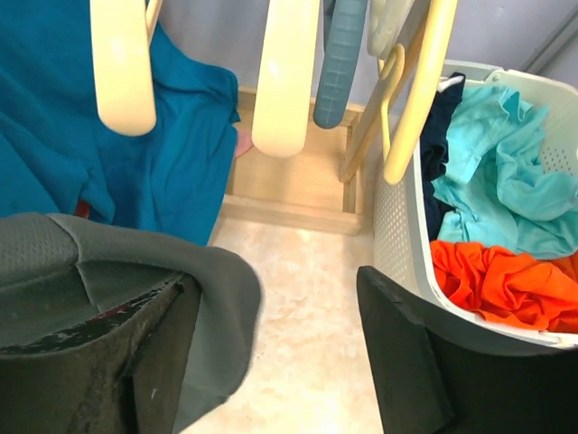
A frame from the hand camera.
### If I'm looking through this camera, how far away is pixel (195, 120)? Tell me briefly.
Pixel (195, 120) has a depth from the camera of 57.6 cm.

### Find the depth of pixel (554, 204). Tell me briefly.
The z-distance from the camera to pixel (554, 204) is 48.0 cm.

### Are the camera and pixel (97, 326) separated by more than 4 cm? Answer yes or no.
yes

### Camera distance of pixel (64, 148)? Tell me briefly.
The z-distance from the camera to pixel (64, 148) is 36.7 cm.

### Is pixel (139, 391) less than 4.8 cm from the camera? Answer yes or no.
no

